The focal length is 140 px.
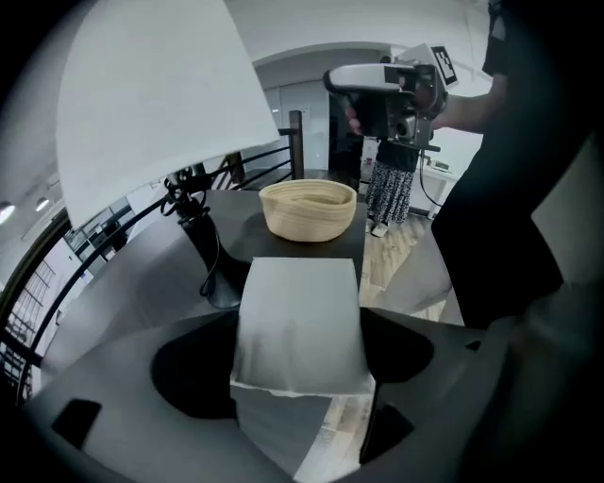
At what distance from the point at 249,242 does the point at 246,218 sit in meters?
0.120

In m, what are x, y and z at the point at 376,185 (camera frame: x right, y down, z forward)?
(0.698, -0.510, 1.150)

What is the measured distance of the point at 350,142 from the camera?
3.191 meters

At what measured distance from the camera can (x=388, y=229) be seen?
1548 millimetres

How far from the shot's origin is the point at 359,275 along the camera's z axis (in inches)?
9.25

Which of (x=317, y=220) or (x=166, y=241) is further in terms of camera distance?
(x=166, y=241)

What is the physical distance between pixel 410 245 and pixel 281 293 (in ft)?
5.680

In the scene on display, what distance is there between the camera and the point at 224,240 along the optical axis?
336mm

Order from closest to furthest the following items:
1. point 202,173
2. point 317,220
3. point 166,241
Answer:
1. point 317,220
2. point 166,241
3. point 202,173

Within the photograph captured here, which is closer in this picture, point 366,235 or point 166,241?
point 166,241

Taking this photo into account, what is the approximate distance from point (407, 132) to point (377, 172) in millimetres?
1179

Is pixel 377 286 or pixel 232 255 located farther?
pixel 377 286

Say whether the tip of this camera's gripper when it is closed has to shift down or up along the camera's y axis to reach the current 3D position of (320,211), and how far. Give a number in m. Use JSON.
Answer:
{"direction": "up", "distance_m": 0.108}

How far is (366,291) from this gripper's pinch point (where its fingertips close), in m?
1.074

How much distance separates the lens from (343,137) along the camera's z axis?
3.135m

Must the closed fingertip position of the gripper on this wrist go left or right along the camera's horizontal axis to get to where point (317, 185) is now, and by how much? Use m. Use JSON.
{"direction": "right", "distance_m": 0.040}

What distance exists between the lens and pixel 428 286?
0.299 m

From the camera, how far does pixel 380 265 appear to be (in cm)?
116.6

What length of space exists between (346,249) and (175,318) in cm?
34.9

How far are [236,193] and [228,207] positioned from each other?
0.131 meters

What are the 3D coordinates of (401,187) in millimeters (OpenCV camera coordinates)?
(861, -457, 1003)

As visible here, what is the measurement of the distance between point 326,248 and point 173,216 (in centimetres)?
64.2

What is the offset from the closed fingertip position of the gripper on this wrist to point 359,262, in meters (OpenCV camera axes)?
(0.106, -0.013, 0.146)

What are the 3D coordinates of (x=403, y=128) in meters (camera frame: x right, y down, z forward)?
(0.148, -0.161, 0.143)

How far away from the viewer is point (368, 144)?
2485 millimetres

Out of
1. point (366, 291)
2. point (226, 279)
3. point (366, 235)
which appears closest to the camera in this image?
point (226, 279)

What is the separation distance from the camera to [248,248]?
30.5 centimetres
